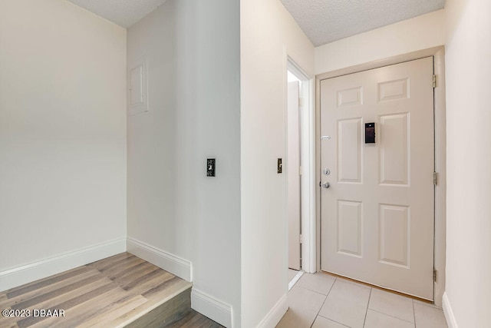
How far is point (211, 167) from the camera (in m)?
1.427
